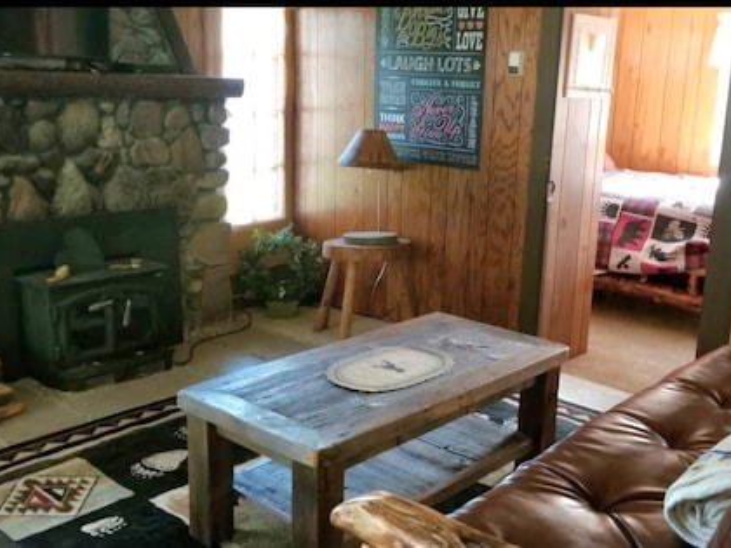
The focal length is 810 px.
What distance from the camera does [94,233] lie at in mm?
3788

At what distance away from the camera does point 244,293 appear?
15.7 feet

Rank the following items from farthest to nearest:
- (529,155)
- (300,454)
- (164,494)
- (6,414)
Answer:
(529,155), (6,414), (164,494), (300,454)

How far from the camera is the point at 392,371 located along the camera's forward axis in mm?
2372

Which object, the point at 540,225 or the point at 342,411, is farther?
the point at 540,225

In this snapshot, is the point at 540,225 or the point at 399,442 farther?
the point at 540,225

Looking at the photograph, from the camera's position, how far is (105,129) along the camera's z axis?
3805 millimetres

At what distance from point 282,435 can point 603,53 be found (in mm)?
2679

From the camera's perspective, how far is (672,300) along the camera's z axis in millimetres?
4553

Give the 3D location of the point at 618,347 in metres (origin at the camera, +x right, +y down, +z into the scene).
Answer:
(1.37, 0.40, 4.35)

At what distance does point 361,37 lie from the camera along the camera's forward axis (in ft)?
14.5

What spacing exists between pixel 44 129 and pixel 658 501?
298 cm

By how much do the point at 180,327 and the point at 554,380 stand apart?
2048mm

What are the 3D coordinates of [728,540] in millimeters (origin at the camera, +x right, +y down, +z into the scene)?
(470, 345, 1035)

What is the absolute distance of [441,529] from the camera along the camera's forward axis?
1327 millimetres

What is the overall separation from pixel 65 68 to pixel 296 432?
7.89 ft

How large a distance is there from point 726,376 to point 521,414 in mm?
656

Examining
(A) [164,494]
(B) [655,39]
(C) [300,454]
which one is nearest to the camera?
(C) [300,454]

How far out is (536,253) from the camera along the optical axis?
3864 mm

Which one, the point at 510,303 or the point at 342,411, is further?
the point at 510,303

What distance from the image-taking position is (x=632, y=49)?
6.41 metres

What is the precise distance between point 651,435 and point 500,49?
233 centimetres

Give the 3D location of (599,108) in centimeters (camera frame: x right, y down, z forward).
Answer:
(114, -80, 390)
